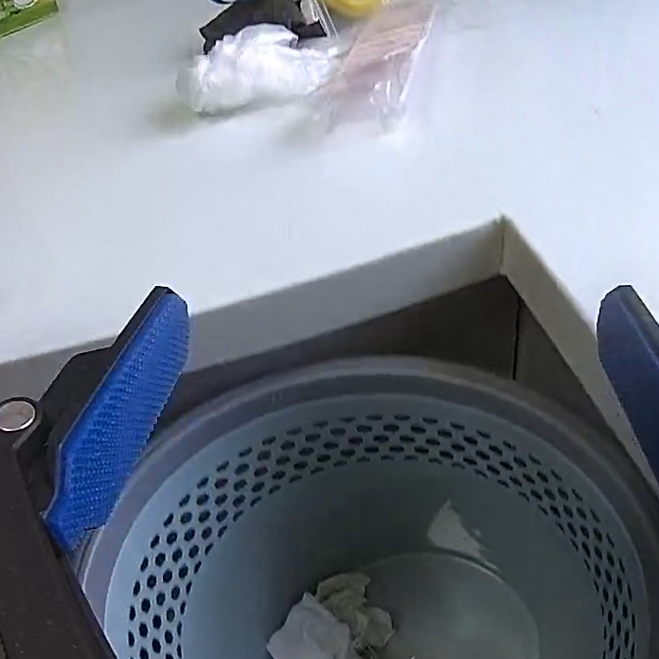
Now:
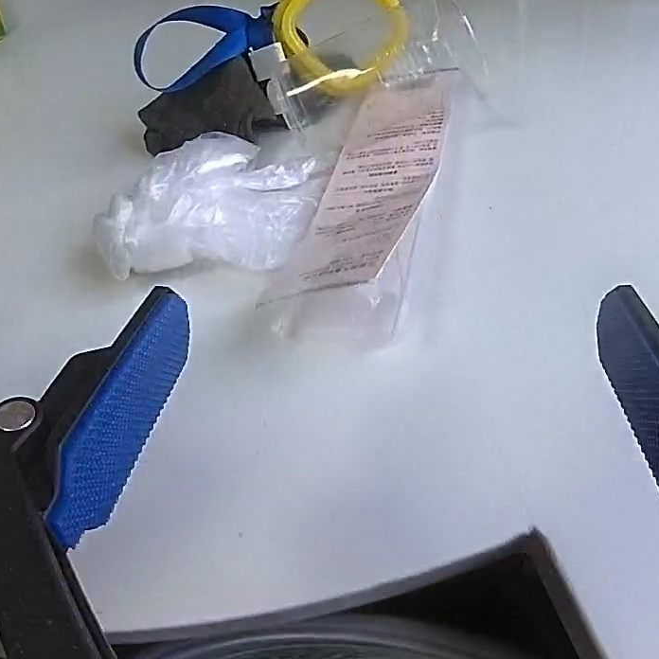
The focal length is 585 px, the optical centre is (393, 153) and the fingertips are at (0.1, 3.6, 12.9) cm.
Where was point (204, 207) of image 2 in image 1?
[262, 59]
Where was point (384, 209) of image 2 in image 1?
[389, 56]
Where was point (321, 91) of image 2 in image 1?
[339, 10]
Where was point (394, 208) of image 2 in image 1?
[396, 53]
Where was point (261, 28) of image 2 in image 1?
out of view
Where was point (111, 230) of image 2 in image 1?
[192, 75]
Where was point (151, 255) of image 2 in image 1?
[223, 90]
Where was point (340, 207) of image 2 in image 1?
[357, 63]
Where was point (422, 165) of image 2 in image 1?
[415, 36]
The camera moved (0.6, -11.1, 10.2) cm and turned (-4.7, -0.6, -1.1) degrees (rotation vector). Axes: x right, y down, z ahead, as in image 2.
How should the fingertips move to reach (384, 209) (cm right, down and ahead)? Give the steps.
Same point in image 1: (389, 56)
Lens distortion: small
With the camera's turn undone = (389, 56) rotated by (4.7, 0.6, 1.1) degrees = (397, 6)
Parallax in y = 6 − 209 = -203 px
Pixels from centre = 6 − 153 = -147 px
Depth = (focal length × move down − pixels from centre × move ahead) / parallax = (585 × (-11.1) − (-147) × 10.2) / (-203) = (-6493.5 − (-1499.4)) / (-203) = -4994.1 / (-203) = 24.6 cm
Right of the camera = (x − centre x) × depth / focal length = (384 − 393) × 24.6 / 585 = -0.4 cm
Down from the camera = (y − centre y) × depth / focal length = (209 − 153) × 24.6 / 585 = 2.4 cm
Offset = (right, down, depth) − fingertips = (-0.4, 2.4, 24.6) − (0.1, 3.6, 12.9) = (-0.5, -1.2, 11.7) cm
If I closed now, would that point be between the fingertips? no
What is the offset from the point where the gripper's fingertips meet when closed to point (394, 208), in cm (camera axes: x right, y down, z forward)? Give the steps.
Same point in image 1: (396, 53)
Lens distortion: small
With the camera's turn undone = (396, 53) rotated by (4.7, 0.6, 1.1) degrees = (405, 3)
Parallax in y = 3 − 208 = -205 px
Pixels from centre = 3 − 153 = -150 px
Depth = (focal length × move down − pixels from centre × move ahead) / parallax = (585 × (-11.1) − (-150) × 10.2) / (-205) = (-6493.5 − (-1530)) / (-205) = -4963.5 / (-205) = 24.2 cm
Right of the camera = (x − centre x) × depth / focal length = (394 − 393) × 24.2 / 585 = 0.0 cm
Down from the camera = (y − centre y) × depth / focal length = (208 − 153) × 24.2 / 585 = 2.3 cm
Offset = (right, down, depth) − fingertips = (0.0, 2.3, 24.2) − (0.1, 3.6, 12.9) = (-0.1, -1.3, 11.3) cm
If I closed now, would that point be between the fingertips? no
